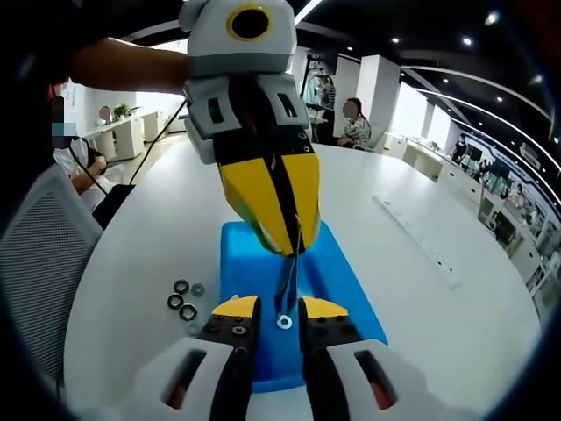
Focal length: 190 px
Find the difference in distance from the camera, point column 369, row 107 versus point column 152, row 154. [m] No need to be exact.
0.7 m
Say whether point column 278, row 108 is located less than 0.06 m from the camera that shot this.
No
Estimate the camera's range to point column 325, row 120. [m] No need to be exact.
2.1 m
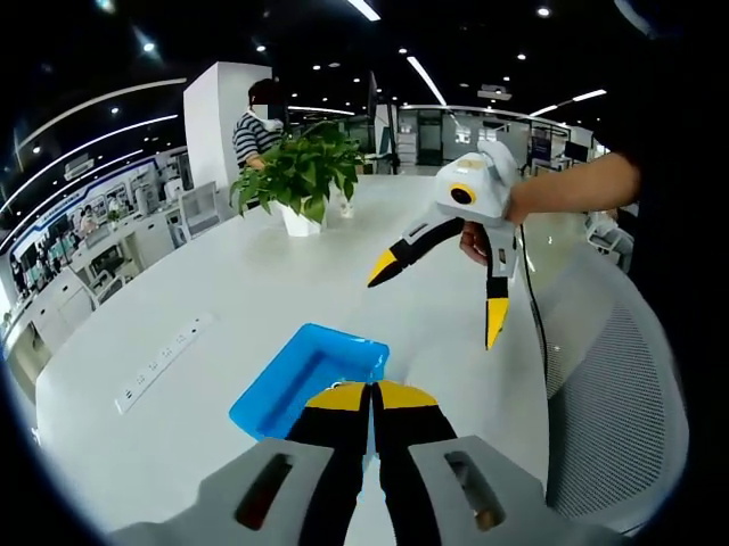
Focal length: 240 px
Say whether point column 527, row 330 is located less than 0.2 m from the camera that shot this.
No
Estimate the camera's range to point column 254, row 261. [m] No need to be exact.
0.6 m
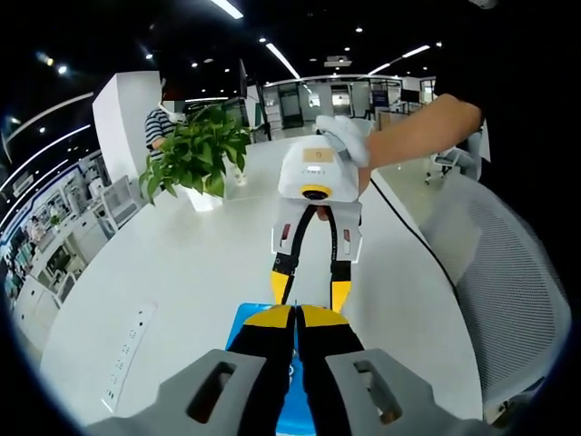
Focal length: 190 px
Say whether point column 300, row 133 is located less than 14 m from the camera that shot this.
Yes
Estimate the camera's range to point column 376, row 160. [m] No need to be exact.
0.2 m
